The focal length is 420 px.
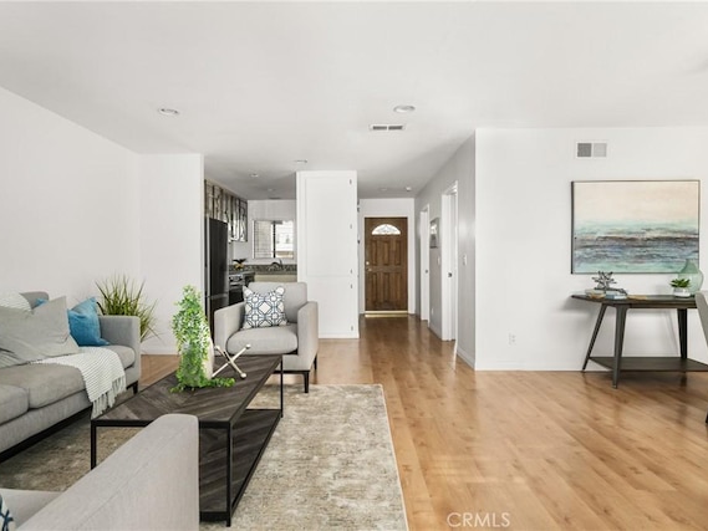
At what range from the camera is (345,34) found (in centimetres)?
249

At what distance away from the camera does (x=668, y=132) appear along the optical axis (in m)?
4.41

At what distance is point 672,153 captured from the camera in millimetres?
4422

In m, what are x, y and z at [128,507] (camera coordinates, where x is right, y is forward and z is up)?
(-0.46, 0.85, -0.49)

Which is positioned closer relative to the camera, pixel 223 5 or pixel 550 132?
pixel 223 5

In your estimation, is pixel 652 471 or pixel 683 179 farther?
pixel 683 179

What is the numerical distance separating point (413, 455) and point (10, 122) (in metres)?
3.84

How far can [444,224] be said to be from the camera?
20.3 ft

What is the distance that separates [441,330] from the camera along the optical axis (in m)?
6.24

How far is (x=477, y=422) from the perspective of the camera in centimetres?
303

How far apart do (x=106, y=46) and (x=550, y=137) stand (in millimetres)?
4008

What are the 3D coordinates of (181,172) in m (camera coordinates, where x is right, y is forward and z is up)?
(-2.15, 5.25, 1.16)

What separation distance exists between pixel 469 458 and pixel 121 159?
4.76 meters

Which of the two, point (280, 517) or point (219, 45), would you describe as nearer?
point (280, 517)

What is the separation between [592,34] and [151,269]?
5010mm

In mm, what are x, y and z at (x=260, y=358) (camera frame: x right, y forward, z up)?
(-649, 2941, -648)

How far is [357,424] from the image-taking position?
2.92m

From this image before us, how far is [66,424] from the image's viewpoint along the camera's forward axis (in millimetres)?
2697

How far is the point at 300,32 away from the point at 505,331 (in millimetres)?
3411

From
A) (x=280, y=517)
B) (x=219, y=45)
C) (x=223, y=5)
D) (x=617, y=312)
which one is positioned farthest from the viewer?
(x=617, y=312)

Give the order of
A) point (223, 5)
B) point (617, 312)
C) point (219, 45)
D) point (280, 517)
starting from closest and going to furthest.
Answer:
point (280, 517) → point (223, 5) → point (219, 45) → point (617, 312)

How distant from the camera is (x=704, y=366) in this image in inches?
152

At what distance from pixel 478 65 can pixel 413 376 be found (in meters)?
2.81
